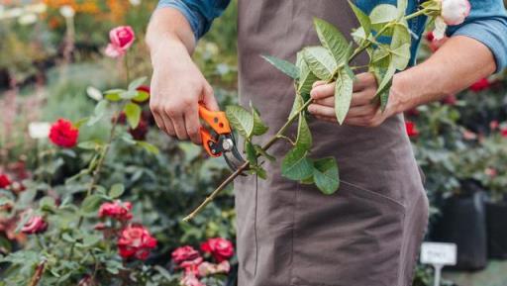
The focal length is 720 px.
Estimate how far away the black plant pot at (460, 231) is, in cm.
313.1
